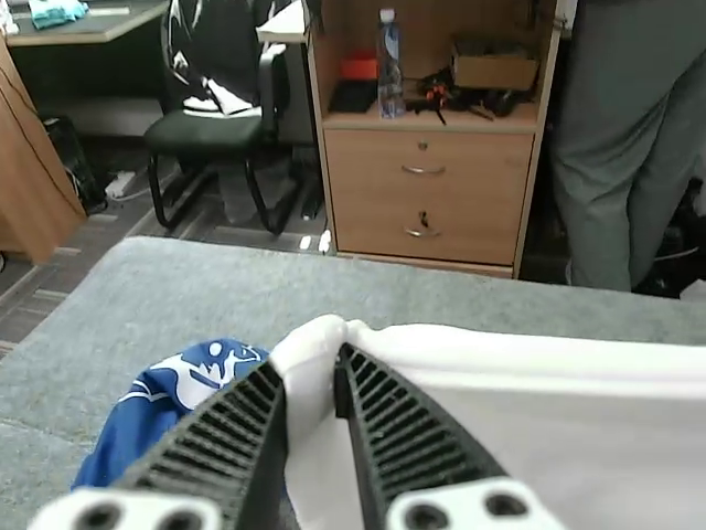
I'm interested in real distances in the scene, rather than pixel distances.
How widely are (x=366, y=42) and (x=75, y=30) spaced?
999 millimetres

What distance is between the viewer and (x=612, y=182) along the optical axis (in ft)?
3.676

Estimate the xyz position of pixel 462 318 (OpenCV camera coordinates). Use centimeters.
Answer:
(12.8, 6.1, 52.8)

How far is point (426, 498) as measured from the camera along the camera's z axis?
0.074 meters

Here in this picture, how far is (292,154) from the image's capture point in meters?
2.140

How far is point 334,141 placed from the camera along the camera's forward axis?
1254 millimetres

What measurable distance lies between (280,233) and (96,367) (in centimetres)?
143.2

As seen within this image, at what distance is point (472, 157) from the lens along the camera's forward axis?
1183 mm

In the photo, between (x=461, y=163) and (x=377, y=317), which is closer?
(x=377, y=317)

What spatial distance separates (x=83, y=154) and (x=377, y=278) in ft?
6.454

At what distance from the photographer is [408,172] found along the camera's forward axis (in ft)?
4.101

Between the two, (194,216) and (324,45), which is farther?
(194,216)

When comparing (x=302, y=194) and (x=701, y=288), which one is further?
(x=302, y=194)

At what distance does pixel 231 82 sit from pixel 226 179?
0.377 m

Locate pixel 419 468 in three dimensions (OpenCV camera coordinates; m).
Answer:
(0.013, 0.035, 0.085)

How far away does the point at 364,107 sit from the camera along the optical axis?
1282 millimetres

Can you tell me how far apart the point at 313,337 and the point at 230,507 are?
0.178 ft

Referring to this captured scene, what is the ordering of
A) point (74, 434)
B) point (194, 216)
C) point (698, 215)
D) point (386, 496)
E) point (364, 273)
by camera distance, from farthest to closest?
point (194, 216) → point (698, 215) → point (364, 273) → point (74, 434) → point (386, 496)

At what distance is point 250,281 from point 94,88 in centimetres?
195.2

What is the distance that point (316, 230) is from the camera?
6.287ft

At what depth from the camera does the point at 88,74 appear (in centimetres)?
209.6

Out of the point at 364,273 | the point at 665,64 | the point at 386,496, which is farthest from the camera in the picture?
the point at 665,64

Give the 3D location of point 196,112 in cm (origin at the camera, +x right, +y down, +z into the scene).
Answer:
(-53.4, -54.9, 186.3)
